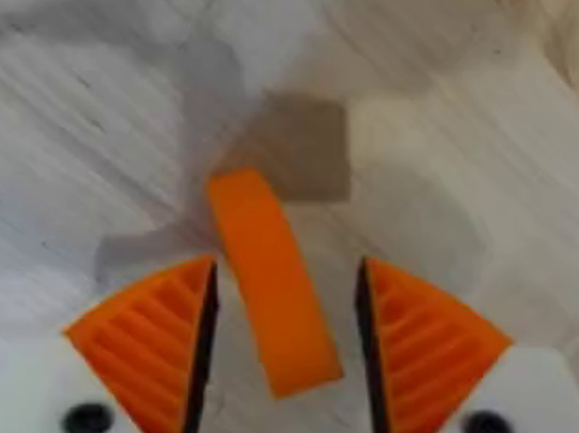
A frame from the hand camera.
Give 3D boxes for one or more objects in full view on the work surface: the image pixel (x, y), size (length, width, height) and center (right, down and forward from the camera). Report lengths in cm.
1. orange rectangular block: [295, 349], [4.6, 1.9, 9.0], [-1.1, 1.0, 20.7] cm

